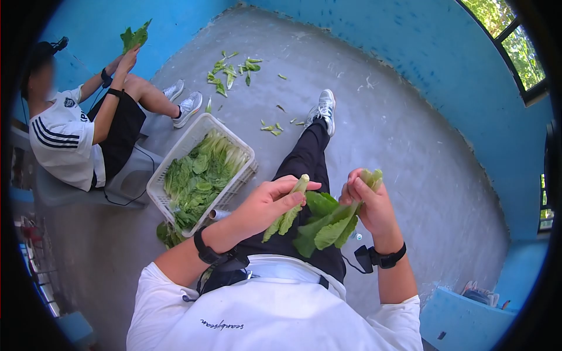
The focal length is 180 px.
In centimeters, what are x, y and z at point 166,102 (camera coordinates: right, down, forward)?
(-62.1, -34.0, 76.5)

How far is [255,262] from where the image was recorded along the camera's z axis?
16.32 inches

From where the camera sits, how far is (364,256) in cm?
31.6

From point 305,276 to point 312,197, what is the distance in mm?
201

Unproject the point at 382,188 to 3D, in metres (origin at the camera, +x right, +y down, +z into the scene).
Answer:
(0.177, 0.038, 0.287)

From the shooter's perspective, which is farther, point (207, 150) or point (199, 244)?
point (207, 150)

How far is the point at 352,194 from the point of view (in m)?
0.30

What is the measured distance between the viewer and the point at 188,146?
0.86m

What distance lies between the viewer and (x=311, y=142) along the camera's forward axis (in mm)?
849

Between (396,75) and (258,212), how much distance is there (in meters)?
1.78

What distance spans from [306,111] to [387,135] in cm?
64.7

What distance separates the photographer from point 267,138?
111.5cm

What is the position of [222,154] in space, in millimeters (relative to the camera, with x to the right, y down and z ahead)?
(-322, -64, 921)

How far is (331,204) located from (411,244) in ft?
3.94

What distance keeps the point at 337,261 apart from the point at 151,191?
2.956 feet

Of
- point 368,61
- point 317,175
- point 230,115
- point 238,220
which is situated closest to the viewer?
point 238,220

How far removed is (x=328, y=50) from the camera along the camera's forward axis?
1.29 metres

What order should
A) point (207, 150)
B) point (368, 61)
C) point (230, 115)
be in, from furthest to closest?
point (368, 61) > point (230, 115) > point (207, 150)

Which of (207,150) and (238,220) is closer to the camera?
(238,220)

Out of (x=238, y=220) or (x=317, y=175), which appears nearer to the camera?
(x=238, y=220)

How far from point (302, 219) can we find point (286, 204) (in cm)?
36.1

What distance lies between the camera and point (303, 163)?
0.69 meters

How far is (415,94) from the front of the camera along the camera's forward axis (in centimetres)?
131.7
